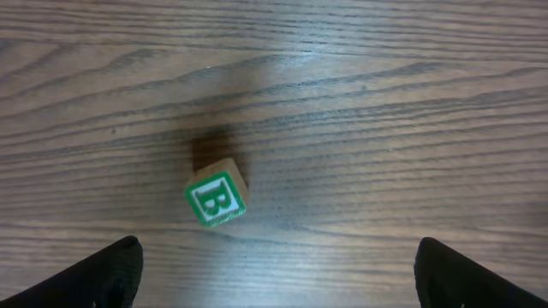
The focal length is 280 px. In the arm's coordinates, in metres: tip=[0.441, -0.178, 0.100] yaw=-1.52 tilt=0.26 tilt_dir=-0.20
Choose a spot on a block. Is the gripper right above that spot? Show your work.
Block: at (216, 192)
Where the gripper would land: (264, 172)
Gap right in the image ≈ -0.029 m
Gap up in the image ≈ -0.004 m
Image right, in the arm's axes = (cos(yaw), sin(yaw)) = (cos(-1.52), sin(-1.52)) = (0.051, -0.999)
Image up, in the arm's axes = (-sin(yaw), cos(yaw)) = (0.999, 0.051)
Move = gap right × image right + gap up × image up = -0.029 × (0.051, -0.999) + (-0.004) × (0.999, 0.051) = (-0.005, 0.029) m
Goal = tip + move = (0.441, -0.178) + (-0.005, 0.029) = (0.436, -0.149) m
Length of the move = √((-0.005)² + 0.029²) = 0.029 m
Lined up (within 0.02 m)? 0.029 ≥ 0.02, so no
